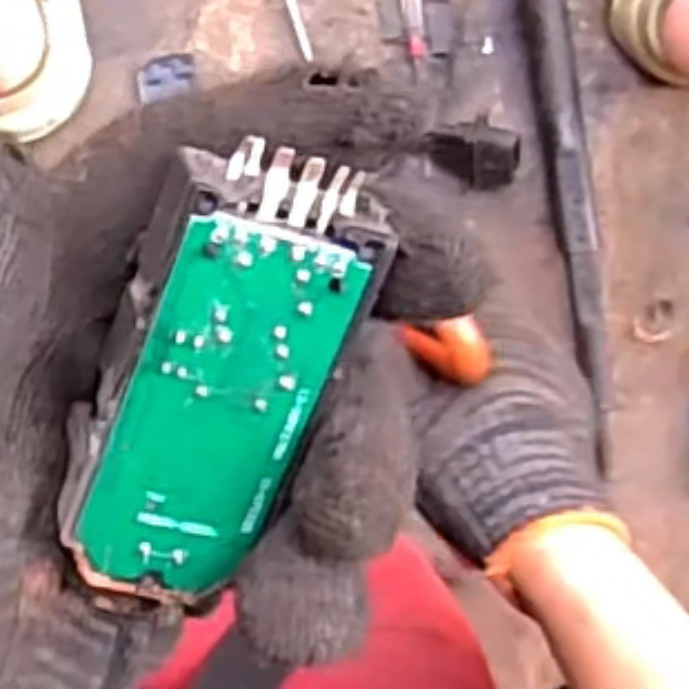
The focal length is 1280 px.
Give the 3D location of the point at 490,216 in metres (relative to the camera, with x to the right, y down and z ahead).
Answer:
(0.085, -0.076, 0.760)

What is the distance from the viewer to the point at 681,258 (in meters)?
0.770

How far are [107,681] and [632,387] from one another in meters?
0.579

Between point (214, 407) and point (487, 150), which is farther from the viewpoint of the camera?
point (487, 150)

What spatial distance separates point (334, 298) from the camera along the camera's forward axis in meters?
0.202

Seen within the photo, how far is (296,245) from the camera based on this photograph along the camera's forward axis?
0.649ft

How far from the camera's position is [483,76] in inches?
29.37

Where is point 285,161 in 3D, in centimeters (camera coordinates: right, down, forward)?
(-0.9, -2.9, 19.9)

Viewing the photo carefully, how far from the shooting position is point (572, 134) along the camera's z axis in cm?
73.2

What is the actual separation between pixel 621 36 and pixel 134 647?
0.573m

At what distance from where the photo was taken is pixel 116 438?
8.05 inches

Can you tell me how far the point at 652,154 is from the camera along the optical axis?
2.493ft

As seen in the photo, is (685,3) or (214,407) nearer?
(214,407)

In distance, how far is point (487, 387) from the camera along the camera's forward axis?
0.455 meters

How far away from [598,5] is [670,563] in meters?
0.332

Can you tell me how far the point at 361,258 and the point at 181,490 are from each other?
0.159 feet

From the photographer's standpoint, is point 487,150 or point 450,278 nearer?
point 450,278

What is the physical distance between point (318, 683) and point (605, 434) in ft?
0.889

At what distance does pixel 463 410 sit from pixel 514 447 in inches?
0.91

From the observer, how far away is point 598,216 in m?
0.764

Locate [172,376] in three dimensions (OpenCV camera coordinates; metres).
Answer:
(-0.027, 0.005, 0.202)
